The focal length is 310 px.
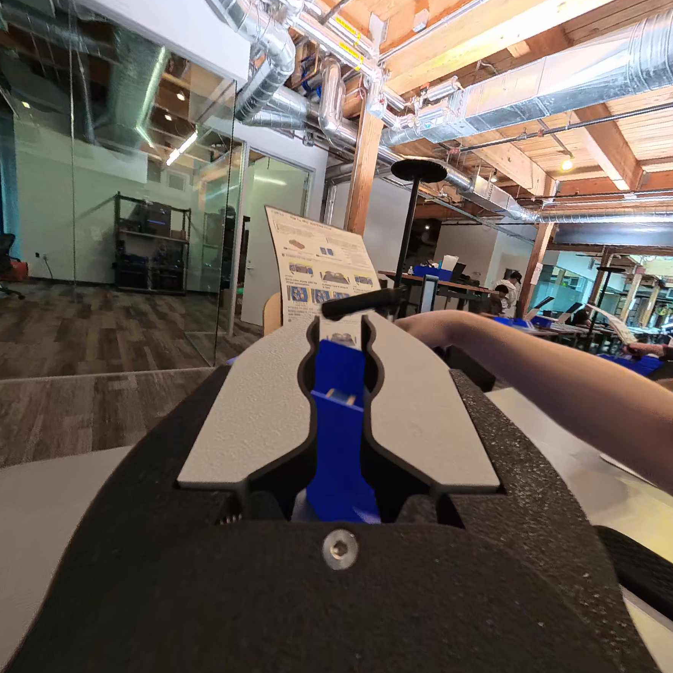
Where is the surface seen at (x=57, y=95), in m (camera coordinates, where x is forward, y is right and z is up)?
(4.614, -4.127, 3.557)

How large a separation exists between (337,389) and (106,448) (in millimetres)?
1775

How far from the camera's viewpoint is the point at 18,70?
13.947ft

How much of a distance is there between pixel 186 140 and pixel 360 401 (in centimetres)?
495.6

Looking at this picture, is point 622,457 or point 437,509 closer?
point 437,509

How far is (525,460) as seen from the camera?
6.8 centimetres

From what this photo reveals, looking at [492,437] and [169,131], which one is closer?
[492,437]

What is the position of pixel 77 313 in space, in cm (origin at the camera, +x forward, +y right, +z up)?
(408.0, -338.1, 29.1)

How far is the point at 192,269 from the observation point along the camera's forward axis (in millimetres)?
4294

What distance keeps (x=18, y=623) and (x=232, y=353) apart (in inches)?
128.93

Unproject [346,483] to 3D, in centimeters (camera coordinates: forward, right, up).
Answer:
(29.0, 1.0, -14.0)

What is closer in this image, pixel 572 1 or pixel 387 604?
pixel 387 604

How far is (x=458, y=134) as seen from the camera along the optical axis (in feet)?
9.873

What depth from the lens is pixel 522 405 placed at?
1.317 meters

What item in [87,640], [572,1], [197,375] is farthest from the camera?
[197,375]

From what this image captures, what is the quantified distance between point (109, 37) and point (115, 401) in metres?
3.540

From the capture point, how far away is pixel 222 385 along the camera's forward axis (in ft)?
0.288

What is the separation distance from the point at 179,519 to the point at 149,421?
226.8cm

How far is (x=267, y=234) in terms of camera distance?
4.759 metres

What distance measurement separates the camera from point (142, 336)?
361.5 centimetres

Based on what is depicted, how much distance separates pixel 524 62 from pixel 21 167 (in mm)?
6749

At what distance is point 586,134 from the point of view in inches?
133.57

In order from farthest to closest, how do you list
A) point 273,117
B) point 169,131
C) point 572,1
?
point 169,131 > point 273,117 > point 572,1
